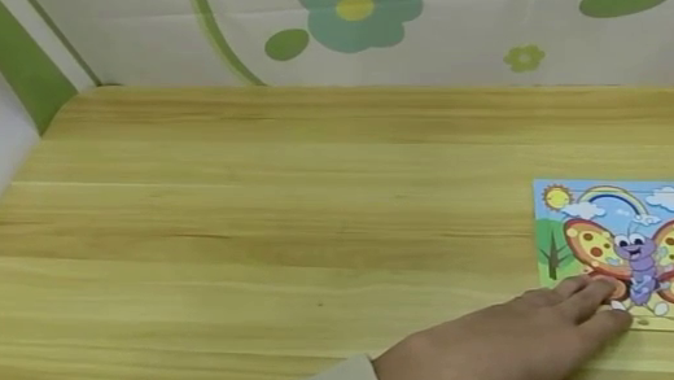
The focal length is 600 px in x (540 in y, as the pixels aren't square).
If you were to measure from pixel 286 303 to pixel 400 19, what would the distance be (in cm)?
30.9

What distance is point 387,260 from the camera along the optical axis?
21.14 inches

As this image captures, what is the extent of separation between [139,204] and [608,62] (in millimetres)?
497

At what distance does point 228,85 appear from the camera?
2.292 feet

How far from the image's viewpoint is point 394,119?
62.8 centimetres

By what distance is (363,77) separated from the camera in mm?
651

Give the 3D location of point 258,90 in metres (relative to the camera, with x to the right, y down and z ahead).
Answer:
(-0.088, -0.128, 0.692)

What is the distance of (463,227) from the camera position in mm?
540

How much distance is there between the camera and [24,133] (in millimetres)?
676

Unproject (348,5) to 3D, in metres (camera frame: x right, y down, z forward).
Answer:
(0.010, -0.197, 0.563)

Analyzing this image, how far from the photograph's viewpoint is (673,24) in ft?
1.720

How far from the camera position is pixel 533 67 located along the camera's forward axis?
602mm

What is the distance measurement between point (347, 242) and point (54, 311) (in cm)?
25.4

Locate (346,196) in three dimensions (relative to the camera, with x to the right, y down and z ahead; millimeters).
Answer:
(10, 5, 580)

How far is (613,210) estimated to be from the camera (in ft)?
1.705
